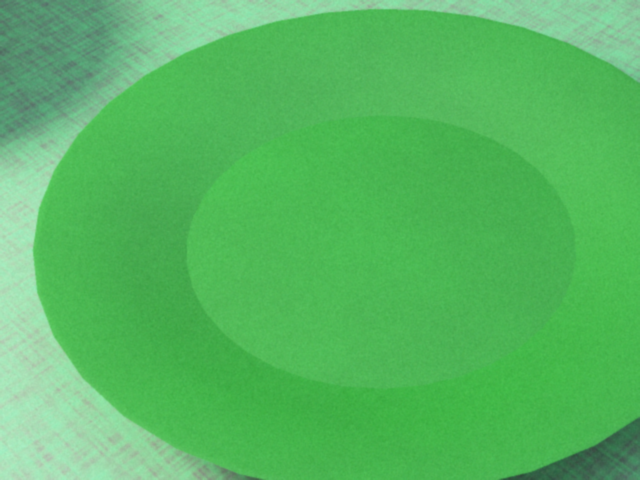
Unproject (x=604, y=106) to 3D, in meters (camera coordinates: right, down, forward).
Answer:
(0.120, -0.056, 0.511)

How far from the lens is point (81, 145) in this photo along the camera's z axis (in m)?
0.499

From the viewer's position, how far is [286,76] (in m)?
0.543

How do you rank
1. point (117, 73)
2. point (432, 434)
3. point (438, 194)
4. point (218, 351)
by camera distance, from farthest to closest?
point (117, 73), point (438, 194), point (218, 351), point (432, 434)

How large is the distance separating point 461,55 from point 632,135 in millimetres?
89

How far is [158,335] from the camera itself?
1.435 feet

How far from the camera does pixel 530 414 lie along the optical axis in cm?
40.0

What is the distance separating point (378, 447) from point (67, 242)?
0.150 metres

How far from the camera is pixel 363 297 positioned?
17.94 inches

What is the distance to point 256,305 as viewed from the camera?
17.92 inches

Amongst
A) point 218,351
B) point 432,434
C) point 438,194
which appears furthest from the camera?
point 438,194

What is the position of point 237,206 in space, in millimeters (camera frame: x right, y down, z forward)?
(-34, -14, 495)

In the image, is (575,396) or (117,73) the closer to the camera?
(575,396)

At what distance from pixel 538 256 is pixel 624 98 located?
0.294 feet

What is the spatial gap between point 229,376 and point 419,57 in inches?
7.62

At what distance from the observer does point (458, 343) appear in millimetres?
437

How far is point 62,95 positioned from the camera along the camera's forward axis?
56.1 centimetres

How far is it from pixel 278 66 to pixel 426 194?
0.099 m

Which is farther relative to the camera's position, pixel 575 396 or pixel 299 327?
pixel 299 327

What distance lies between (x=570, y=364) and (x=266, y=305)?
0.374ft

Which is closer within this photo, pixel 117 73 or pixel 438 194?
pixel 438 194

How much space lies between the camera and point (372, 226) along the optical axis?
0.483 m

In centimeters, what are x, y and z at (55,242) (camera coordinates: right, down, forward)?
(-10.1, 0.1, 46.1)
